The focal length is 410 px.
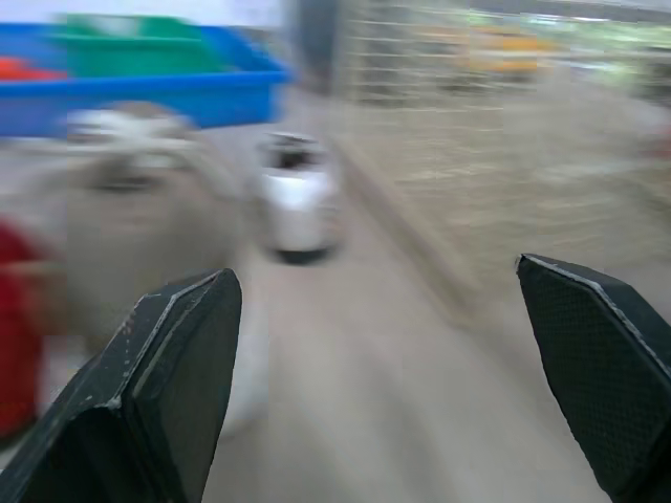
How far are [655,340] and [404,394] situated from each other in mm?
146

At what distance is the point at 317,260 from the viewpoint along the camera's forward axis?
0.268 meters

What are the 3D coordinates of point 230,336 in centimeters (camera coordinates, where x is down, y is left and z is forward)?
(1.9, 2.4, 9.0)

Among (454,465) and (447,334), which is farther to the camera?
(447,334)

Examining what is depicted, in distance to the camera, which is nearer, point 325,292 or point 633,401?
point 633,401

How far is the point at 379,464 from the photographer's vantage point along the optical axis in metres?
0.167

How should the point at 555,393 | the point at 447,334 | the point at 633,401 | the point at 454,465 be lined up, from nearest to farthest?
the point at 633,401
the point at 555,393
the point at 454,465
the point at 447,334

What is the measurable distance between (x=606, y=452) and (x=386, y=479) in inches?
4.48

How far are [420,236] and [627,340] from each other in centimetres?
24.1

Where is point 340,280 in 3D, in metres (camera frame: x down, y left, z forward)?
(0.019, -0.001, 0.256)

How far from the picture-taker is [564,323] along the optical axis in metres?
0.081

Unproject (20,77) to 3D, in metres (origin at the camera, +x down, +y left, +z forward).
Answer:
(-0.159, 0.293, 0.375)

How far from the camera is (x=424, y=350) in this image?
21.8 cm

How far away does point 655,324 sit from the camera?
2.53 inches

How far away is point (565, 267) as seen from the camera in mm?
84

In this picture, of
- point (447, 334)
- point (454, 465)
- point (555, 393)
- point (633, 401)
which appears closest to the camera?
point (633, 401)

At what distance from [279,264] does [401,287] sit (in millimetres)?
77

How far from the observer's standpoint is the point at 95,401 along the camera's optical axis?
0.054 m

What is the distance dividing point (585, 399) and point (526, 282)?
30 mm

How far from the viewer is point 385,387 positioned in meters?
0.198

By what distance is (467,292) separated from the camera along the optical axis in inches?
10.20

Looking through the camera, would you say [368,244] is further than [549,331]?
Yes

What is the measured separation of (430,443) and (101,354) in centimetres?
15.3
